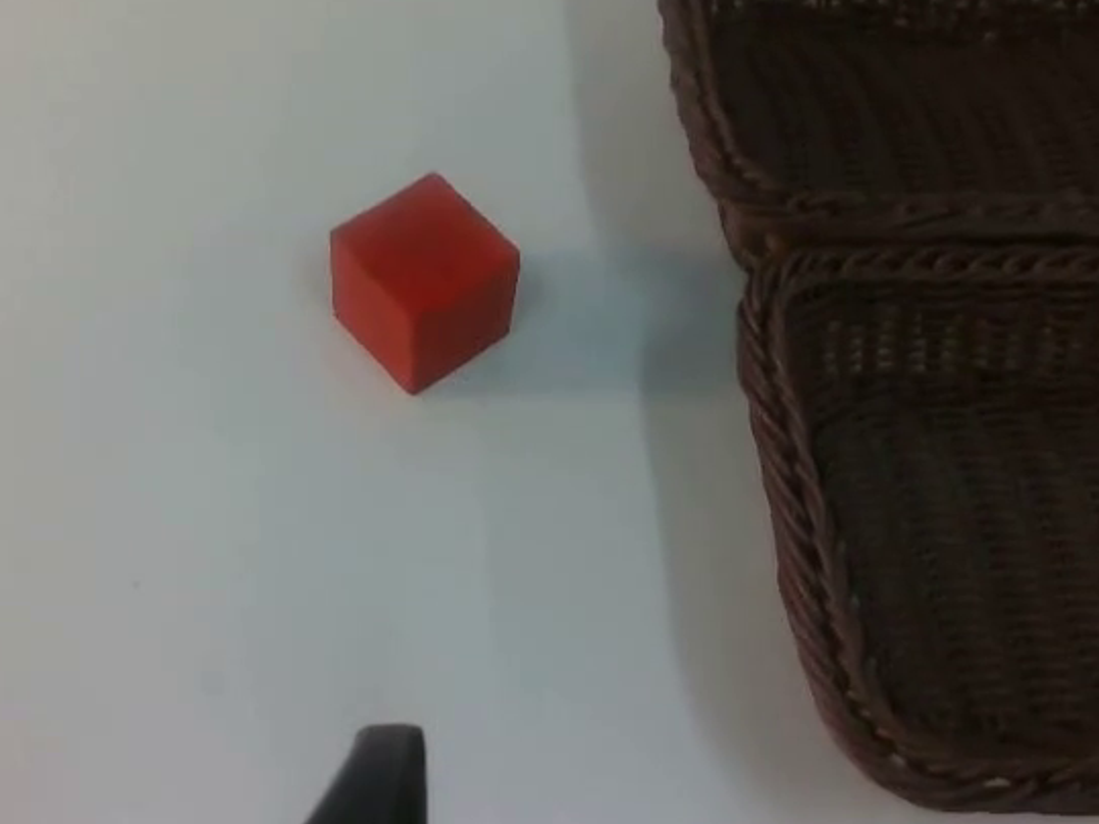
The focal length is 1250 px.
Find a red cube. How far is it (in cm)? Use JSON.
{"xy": [425, 282], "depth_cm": 42.9}
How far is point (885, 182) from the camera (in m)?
0.511
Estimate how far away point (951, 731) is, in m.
0.401
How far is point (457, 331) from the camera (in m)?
0.448
